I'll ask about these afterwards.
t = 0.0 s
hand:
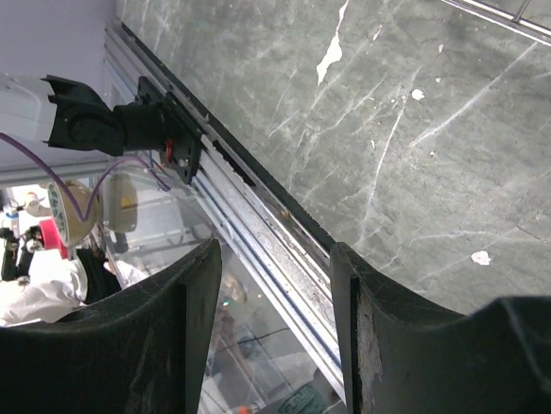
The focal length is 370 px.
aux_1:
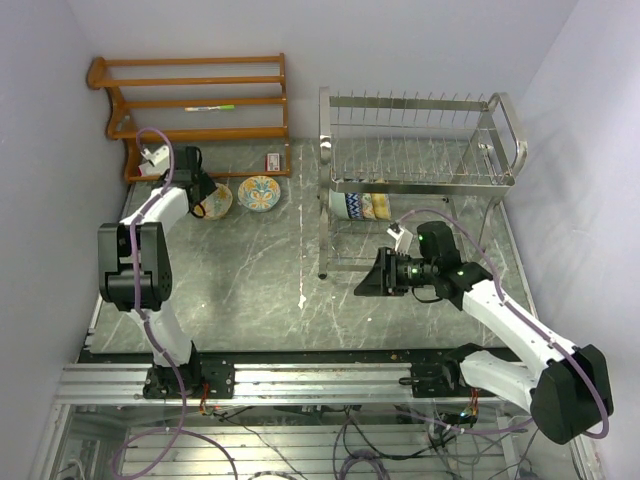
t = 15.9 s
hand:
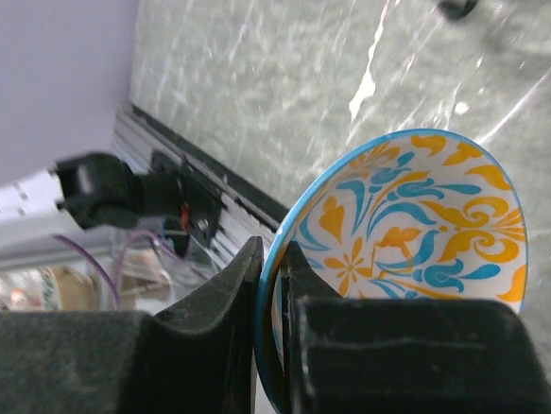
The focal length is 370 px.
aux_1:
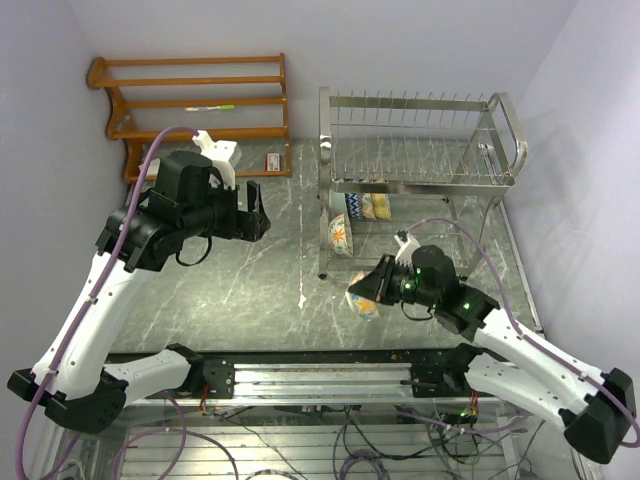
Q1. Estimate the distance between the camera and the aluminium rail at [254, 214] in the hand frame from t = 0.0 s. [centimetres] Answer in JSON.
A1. {"answer_cm": 40.0}

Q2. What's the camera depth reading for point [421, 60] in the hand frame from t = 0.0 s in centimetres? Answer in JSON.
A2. {"answer_cm": 22.3}

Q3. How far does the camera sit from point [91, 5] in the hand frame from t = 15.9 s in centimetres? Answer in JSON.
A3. {"answer_cm": 61.1}

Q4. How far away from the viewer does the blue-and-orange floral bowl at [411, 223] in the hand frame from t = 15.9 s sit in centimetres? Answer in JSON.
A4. {"answer_cm": 17.0}

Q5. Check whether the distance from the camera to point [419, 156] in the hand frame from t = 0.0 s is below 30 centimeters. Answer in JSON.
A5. {"answer": true}

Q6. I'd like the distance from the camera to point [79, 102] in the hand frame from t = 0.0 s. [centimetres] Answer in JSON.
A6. {"answer_cm": 42.2}

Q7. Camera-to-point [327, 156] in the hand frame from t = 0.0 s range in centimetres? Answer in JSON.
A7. {"answer_cm": 30.0}

